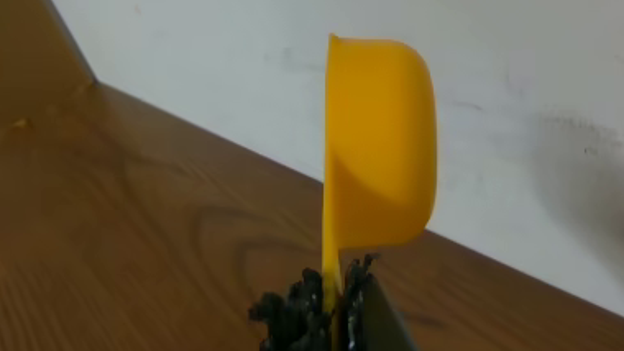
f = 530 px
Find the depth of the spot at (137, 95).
836 millimetres.

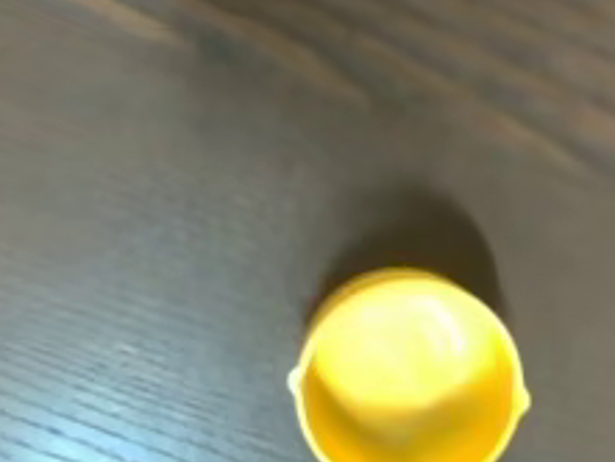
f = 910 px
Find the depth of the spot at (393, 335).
286 millimetres.

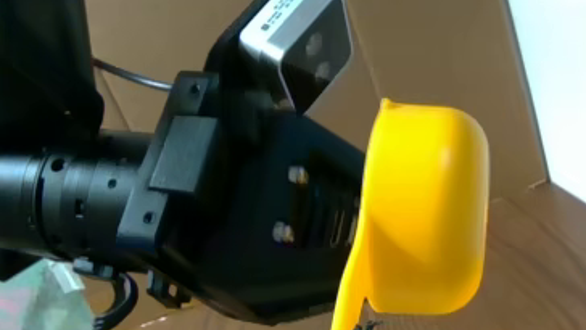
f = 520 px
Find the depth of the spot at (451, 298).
104 millimetres.

